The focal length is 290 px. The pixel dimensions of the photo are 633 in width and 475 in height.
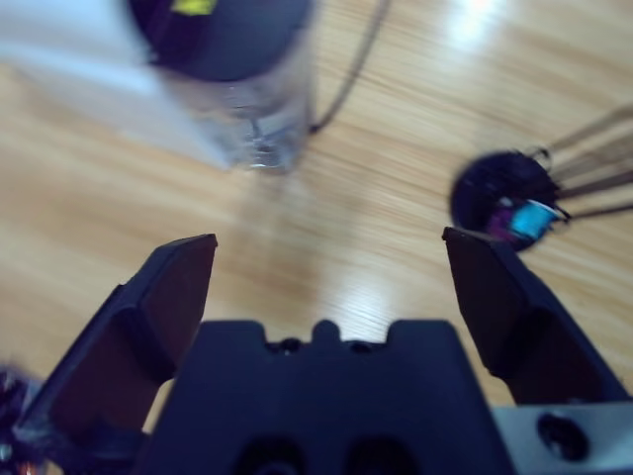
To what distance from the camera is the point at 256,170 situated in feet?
1.006

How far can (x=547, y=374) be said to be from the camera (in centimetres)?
6.9

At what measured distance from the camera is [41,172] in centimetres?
30.8

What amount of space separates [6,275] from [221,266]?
23.3 cm

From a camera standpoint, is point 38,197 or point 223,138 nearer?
point 223,138

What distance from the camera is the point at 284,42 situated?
14.6cm

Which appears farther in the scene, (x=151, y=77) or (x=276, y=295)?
(x=276, y=295)

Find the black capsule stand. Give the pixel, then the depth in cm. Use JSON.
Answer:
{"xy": [504, 203], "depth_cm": 29.2}

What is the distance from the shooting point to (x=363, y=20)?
0.320 metres

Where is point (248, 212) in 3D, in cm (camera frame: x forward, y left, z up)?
(31.1, 8.0, 4.2)

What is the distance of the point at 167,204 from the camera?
0.310 metres

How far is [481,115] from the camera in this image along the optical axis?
318 mm

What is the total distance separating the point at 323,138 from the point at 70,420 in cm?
30.7

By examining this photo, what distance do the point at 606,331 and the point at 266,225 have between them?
382 mm

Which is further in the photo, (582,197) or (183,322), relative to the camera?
(582,197)

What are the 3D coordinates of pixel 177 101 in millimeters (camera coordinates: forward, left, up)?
(178, 90, 91)

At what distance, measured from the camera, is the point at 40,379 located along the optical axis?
299mm

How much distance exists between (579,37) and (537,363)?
0.443 meters
